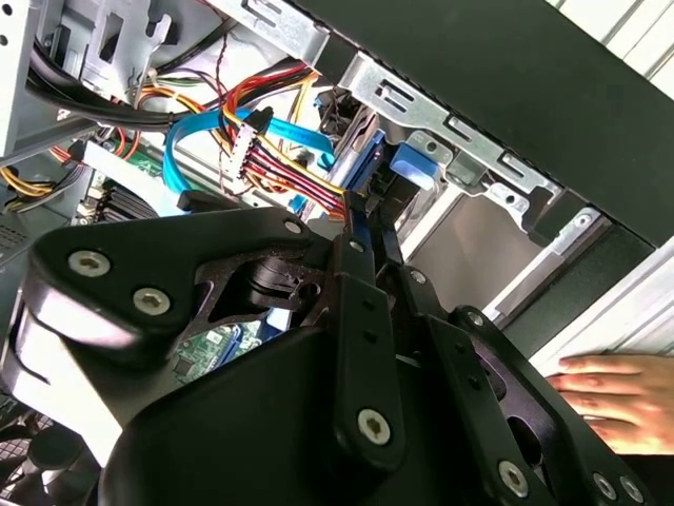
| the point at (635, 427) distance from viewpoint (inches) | 14 |
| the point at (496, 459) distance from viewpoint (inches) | 3 |
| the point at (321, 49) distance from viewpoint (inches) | 5 |
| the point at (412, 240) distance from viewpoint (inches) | 7 |
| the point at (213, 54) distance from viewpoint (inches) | 11 |
